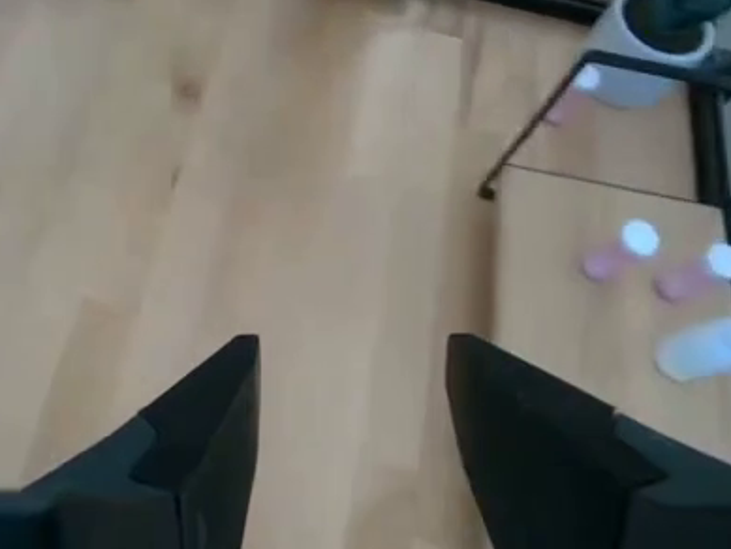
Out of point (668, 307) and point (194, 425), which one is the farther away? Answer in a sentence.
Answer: That's point (668, 307).
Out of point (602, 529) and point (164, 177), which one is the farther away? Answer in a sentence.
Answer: That's point (164, 177).
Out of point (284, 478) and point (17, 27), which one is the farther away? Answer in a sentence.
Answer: That's point (17, 27).
